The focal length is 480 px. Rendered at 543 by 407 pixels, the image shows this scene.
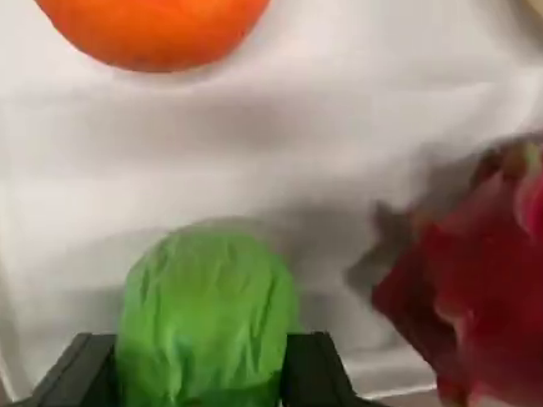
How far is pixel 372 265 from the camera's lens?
0.212m

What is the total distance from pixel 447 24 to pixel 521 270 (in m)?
0.101

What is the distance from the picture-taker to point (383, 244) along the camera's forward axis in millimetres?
211

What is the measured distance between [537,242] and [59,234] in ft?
0.548

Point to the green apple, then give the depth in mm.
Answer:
(205,345), 123 mm

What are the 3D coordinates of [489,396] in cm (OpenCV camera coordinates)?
(7.1, 6.3, 16.3)

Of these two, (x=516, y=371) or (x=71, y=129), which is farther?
(x=71, y=129)

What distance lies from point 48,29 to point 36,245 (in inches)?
3.28

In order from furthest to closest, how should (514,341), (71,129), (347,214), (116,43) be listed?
(347,214)
(71,129)
(514,341)
(116,43)

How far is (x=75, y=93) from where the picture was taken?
0.579 ft

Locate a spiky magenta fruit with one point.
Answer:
(532, 271)

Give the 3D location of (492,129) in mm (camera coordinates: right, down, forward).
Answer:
(91, -31, 206)

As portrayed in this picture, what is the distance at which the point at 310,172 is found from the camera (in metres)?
0.198

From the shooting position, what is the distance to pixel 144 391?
12.3cm

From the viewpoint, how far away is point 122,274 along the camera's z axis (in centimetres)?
19.5

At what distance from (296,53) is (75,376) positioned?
0.136 meters

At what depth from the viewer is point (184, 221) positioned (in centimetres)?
19.4

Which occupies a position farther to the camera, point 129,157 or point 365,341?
point 365,341

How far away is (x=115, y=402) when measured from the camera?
0.129 meters
